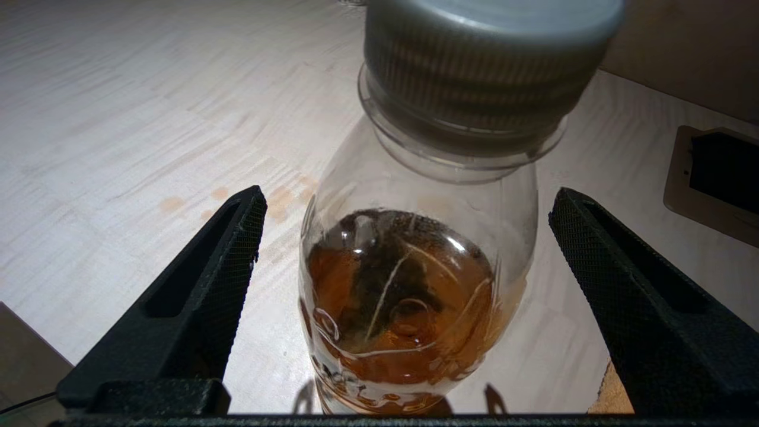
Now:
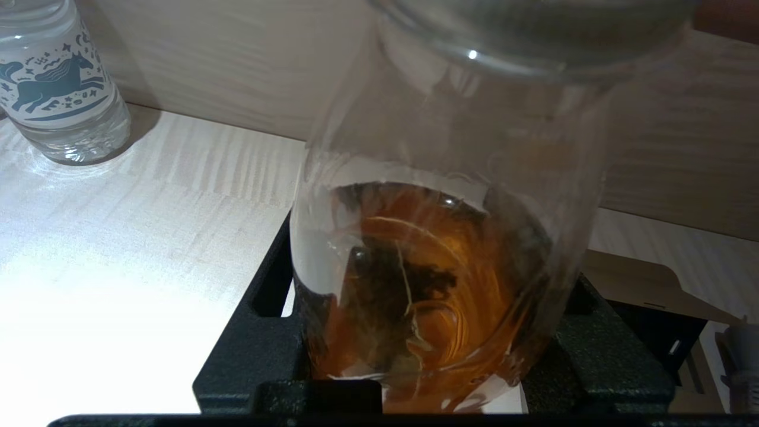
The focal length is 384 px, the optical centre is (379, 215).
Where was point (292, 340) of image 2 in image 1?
on the gripper
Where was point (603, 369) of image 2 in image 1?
on the gripper
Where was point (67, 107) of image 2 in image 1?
out of view
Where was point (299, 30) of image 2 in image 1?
out of view
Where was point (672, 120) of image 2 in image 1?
out of view
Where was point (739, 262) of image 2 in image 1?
out of view
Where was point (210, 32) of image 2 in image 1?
out of view
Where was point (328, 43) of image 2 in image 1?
out of view
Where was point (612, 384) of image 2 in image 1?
on the gripper
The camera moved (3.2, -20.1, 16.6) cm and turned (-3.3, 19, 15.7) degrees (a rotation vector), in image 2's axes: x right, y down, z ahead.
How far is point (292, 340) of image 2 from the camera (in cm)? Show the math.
Same point in image 1: it moves with the camera, so can't triangulate
Depth ≈ 7.8 cm
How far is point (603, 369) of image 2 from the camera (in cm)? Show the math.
Same point in image 1: it moves with the camera, so can't triangulate
Depth ≈ 7.0 cm
